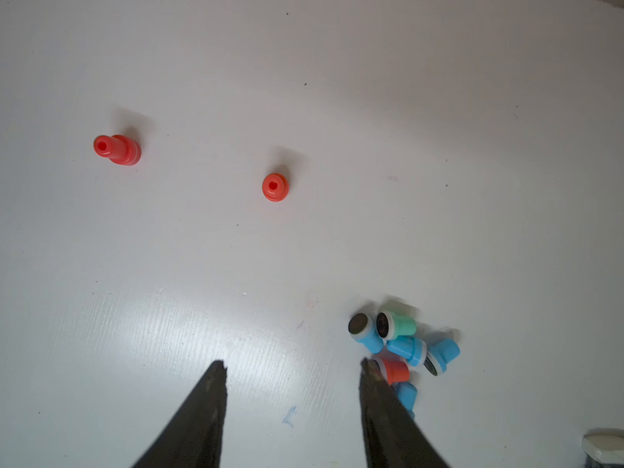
<question>Lateral shift needed to align the end effector with the red cap at (275, 182) (centimeters)?</question>
<answer>left: 1.5 cm</answer>
<question>In the wrist cam view, is the red cap at (275, 182) up or down from where the gripper points, and by how much (centimeters)?</question>
<answer>up: 1.8 cm</answer>
